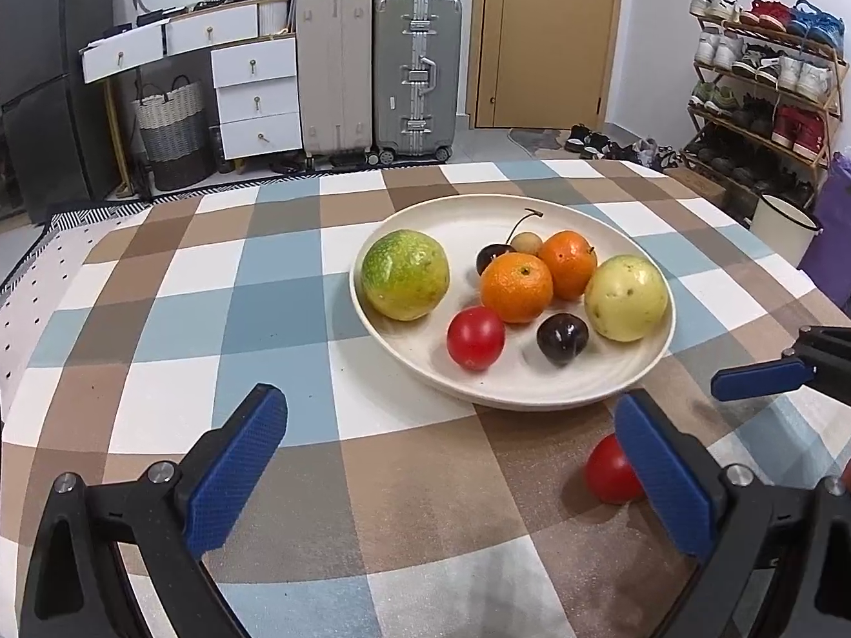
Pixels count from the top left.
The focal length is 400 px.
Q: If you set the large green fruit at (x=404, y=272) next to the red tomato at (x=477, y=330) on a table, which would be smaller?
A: The red tomato
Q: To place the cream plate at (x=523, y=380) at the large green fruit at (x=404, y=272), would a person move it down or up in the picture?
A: Up
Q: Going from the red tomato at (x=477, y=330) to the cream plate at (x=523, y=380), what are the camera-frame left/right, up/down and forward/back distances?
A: 2.5 cm right, 2.8 cm down and 0.8 cm forward
